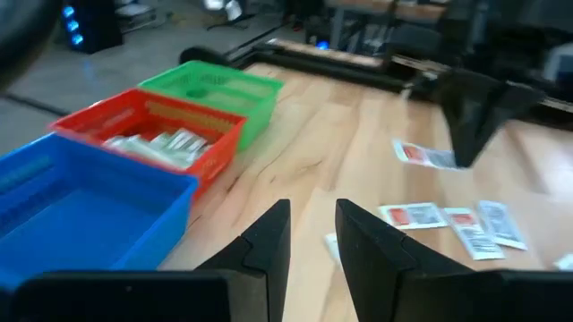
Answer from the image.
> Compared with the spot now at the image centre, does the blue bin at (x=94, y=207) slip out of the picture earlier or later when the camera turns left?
later
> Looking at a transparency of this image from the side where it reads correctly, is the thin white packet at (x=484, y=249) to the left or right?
right
